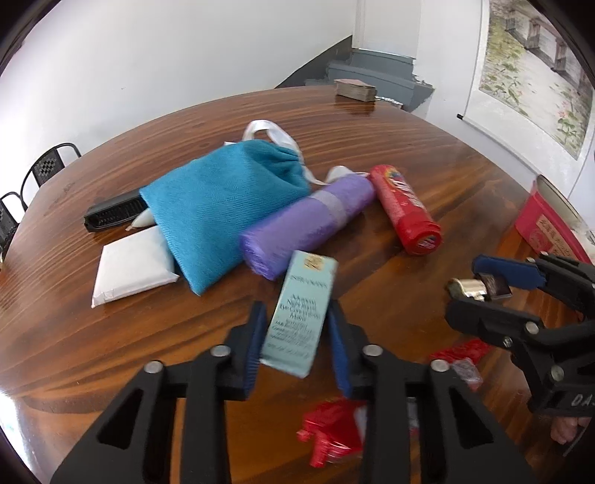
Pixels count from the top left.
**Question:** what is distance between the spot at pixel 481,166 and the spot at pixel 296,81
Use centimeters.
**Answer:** Straight line: 175.4 centimeters.

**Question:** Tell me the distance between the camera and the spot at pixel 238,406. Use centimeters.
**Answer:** Close to 9.8 centimeters.

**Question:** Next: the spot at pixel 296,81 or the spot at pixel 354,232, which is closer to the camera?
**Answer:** That's the spot at pixel 354,232.

